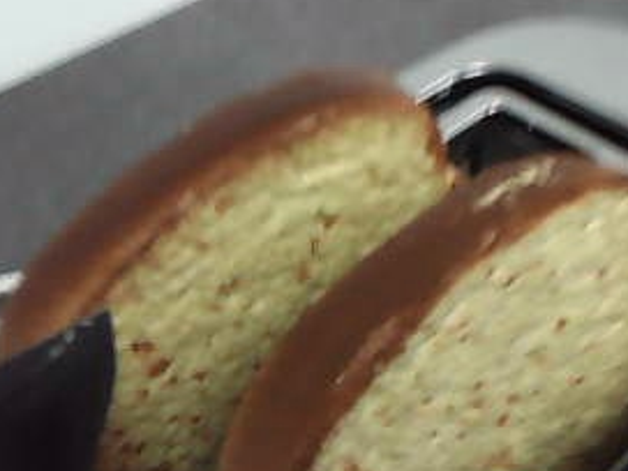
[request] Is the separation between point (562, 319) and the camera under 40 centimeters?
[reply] yes
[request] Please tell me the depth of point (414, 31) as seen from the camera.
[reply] 61.5 centimeters
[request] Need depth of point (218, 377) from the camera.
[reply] 21.3 centimeters
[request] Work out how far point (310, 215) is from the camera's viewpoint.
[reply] 21.4 centimeters
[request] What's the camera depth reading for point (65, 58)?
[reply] 63.5 centimeters
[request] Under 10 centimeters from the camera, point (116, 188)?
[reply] no
